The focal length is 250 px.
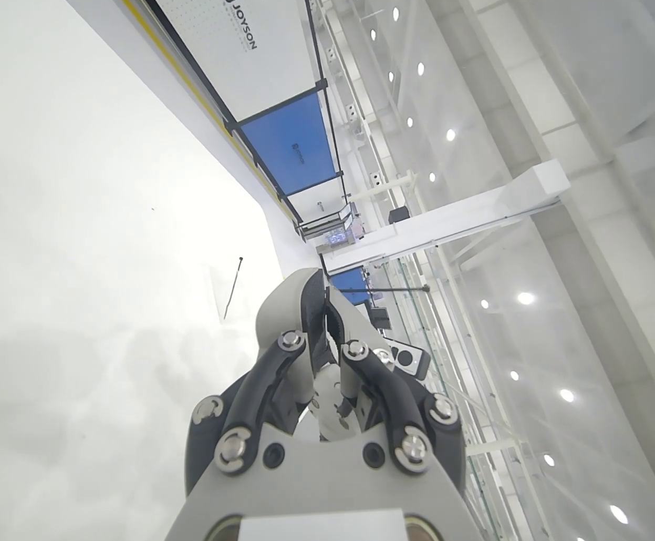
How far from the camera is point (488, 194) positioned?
288.9cm

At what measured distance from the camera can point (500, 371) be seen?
3907 millimetres

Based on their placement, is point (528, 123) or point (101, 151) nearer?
point (101, 151)

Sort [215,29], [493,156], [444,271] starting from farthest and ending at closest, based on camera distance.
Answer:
[444,271], [493,156], [215,29]

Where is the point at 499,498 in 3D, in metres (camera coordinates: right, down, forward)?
(3.022, 3.966, 3.809)

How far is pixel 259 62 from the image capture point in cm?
180.4

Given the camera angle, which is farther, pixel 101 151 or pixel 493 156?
pixel 493 156

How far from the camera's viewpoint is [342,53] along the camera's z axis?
4747mm

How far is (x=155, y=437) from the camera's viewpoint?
19.6cm

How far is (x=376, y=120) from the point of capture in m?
4.928

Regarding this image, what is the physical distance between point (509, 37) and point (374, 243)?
254.4cm

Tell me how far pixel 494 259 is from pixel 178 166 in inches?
165.61

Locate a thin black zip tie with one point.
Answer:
[380, 289]

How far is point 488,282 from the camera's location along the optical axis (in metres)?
3.782

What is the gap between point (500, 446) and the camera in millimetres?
3778

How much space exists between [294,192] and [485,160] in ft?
8.196

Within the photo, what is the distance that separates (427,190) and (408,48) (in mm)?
2221

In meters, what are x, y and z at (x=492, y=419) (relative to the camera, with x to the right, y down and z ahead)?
(2.894, 2.610, 4.038)
